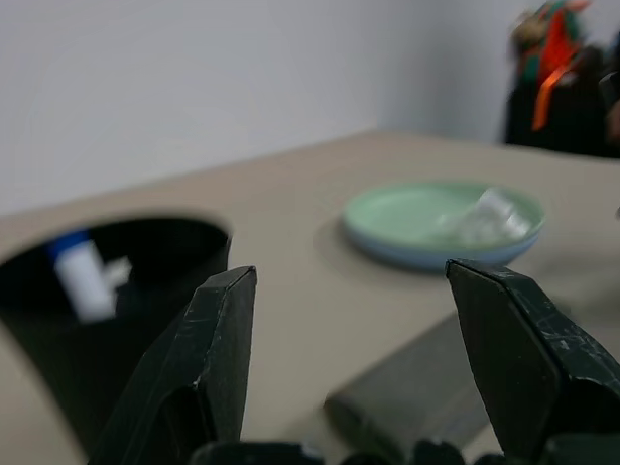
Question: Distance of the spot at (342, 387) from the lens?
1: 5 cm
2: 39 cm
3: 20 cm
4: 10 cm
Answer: 3: 20 cm

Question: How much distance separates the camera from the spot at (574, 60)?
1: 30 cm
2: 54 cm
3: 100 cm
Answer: 3: 100 cm

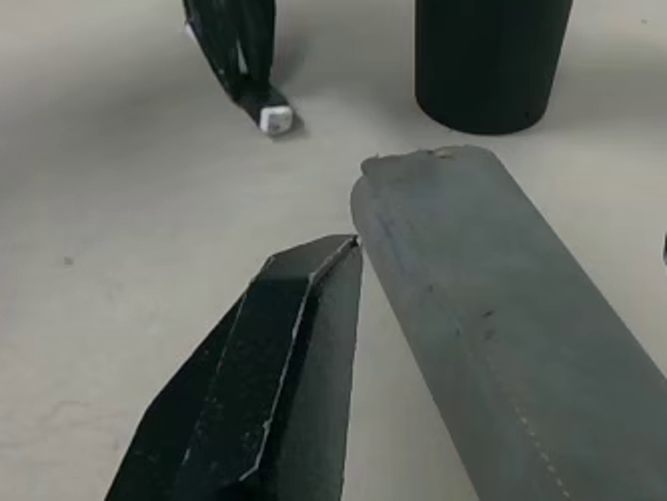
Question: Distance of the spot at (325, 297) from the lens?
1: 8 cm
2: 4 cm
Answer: 1: 8 cm

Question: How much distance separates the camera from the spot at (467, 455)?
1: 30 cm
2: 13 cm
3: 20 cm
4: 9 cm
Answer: 3: 20 cm

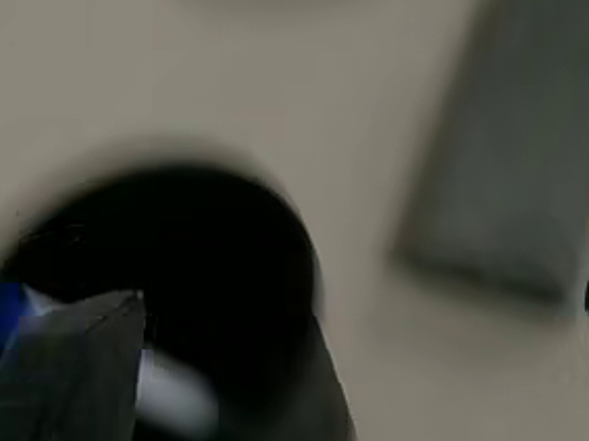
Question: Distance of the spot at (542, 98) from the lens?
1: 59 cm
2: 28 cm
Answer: 2: 28 cm

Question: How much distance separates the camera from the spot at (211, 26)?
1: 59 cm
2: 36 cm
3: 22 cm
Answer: 2: 36 cm

